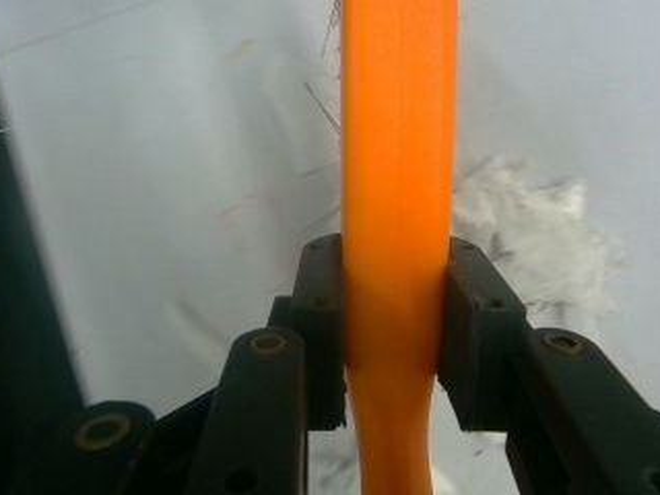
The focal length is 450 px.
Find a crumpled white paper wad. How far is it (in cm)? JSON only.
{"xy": [531, 238], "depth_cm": 20.3}
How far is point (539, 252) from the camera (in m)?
0.202
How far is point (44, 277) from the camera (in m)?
0.205
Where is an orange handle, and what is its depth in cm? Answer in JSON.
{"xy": [397, 186], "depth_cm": 8.6}
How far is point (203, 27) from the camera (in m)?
0.216
